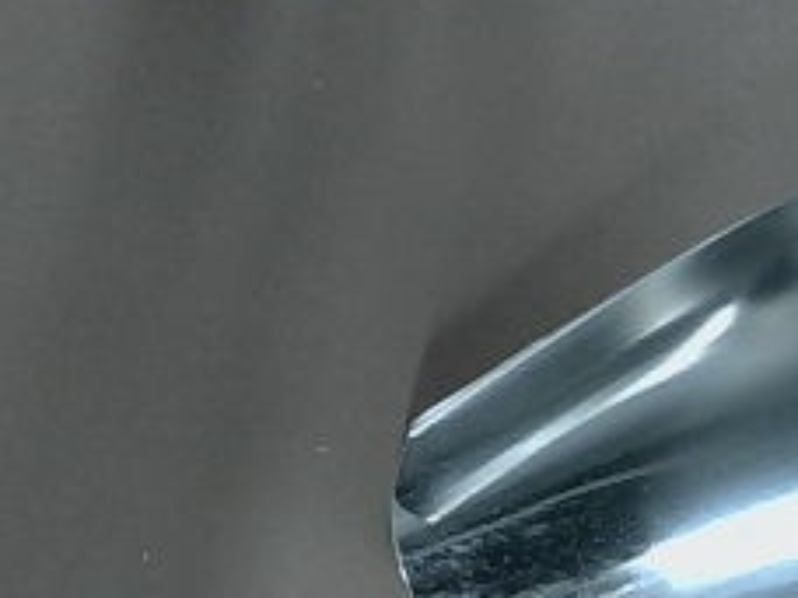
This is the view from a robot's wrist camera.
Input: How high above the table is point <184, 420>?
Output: Around 0.0 cm
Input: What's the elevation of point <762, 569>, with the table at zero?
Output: Around 1.6 cm
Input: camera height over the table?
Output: Around 34.2 cm
